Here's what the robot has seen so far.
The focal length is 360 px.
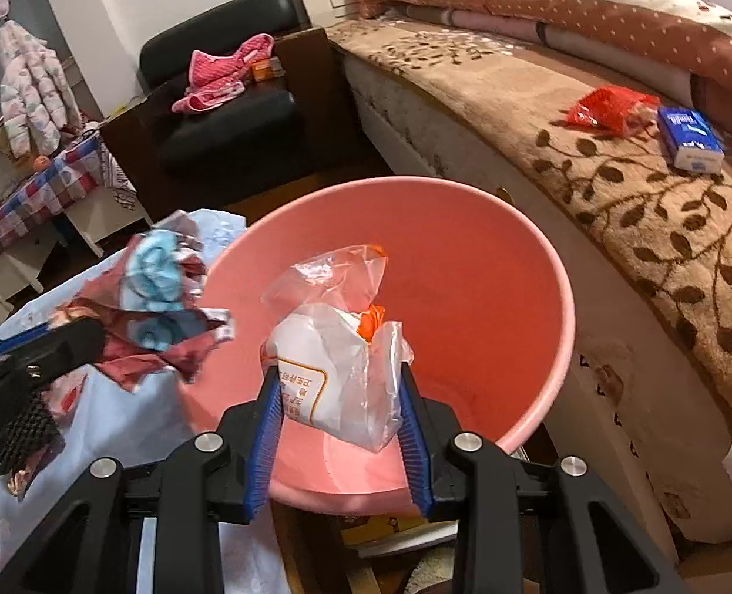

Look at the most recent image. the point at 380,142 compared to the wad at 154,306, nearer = The wad at 154,306.
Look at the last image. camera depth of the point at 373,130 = 107 cm.
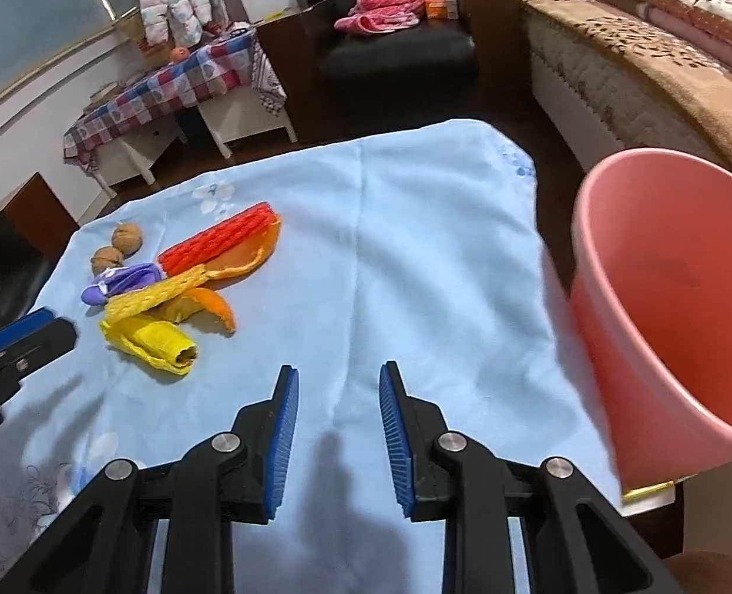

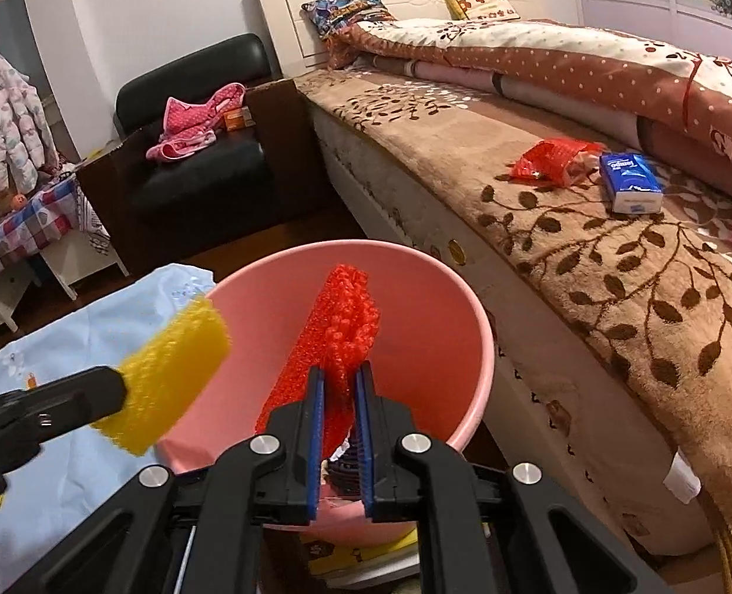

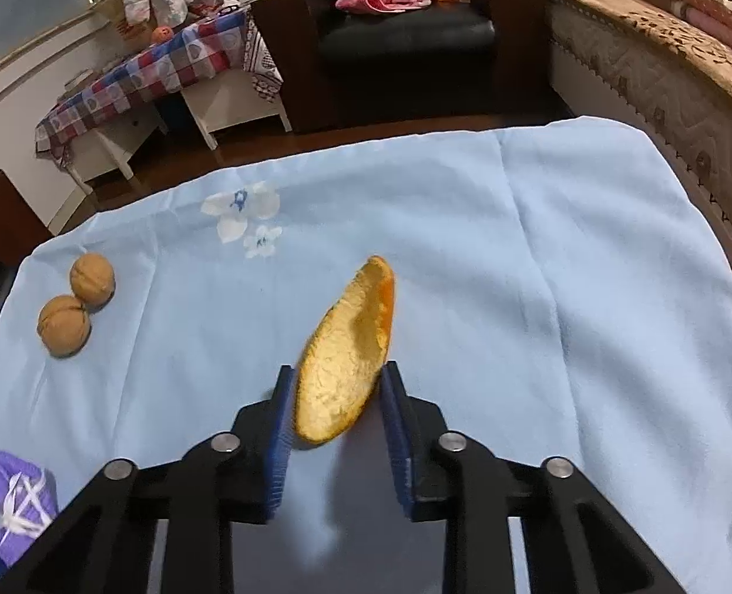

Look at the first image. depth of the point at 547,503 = 7 cm.
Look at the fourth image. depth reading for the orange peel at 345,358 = 13 cm.
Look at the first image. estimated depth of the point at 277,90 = 115 cm.
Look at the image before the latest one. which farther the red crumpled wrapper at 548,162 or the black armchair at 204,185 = The black armchair.
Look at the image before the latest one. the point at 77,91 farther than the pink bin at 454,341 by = 95 cm.
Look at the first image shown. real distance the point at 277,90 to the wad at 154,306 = 131 cm.
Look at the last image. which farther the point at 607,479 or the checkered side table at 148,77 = The checkered side table at 148,77.
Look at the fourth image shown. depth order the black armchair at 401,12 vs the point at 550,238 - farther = The black armchair at 401,12.
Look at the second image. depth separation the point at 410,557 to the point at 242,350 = 9 cm.
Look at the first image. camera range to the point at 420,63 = 57 cm.
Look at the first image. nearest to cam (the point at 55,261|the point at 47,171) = The point at 47,171.
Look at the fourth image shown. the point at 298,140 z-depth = 123 cm.
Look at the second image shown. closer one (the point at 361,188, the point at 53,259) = The point at 361,188.
